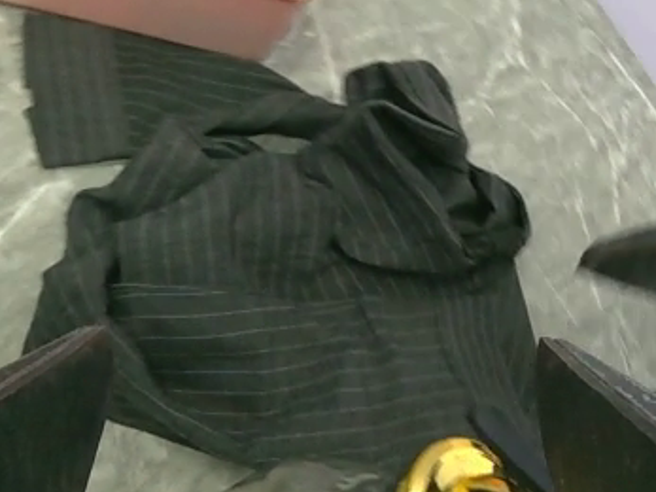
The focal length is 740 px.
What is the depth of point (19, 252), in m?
0.42
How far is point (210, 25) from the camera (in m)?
0.51
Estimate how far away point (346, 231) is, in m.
0.47
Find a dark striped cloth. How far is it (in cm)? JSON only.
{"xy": [314, 303], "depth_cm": 46.7}
